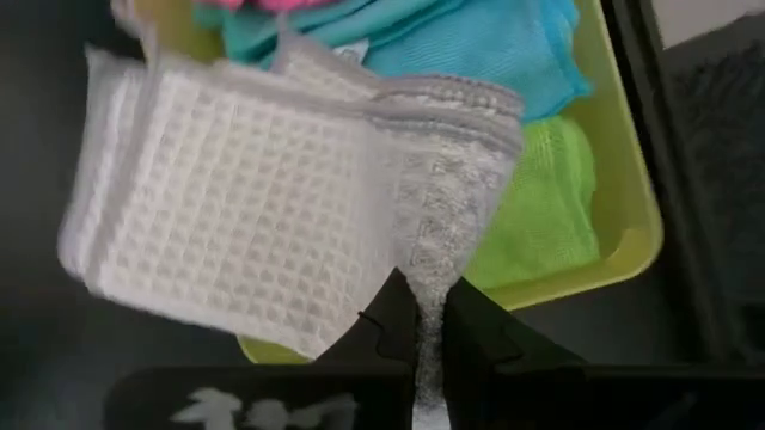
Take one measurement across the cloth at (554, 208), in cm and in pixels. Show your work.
True size: about 7.1 cm
Edges: (526, 280), (584, 135)
Size in pixels = sqrt((584 - 526)^2 + (280 - 135)^2) = 156 px
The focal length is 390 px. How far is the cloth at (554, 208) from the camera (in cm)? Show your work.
Distance from the camera = focal length * true size / size in pixels = 390 * 7.1 / 156 = 17.8 cm
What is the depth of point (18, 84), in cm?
23.7
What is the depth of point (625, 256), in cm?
16.7
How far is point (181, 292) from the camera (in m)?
0.155
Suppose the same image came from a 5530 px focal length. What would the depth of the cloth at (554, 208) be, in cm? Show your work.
Distance from the camera = focal length * true size / size in pixels = 5530 * 7.1 / 156 = 251.7 cm
